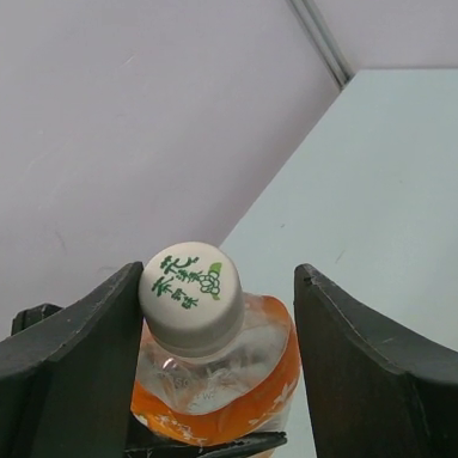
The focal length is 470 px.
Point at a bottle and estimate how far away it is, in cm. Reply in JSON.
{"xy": [220, 361], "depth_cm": 15.3}
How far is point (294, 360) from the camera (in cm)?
17.0
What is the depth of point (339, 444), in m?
0.092
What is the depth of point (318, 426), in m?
0.112
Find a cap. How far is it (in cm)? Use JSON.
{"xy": [190, 293], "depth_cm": 13.1}
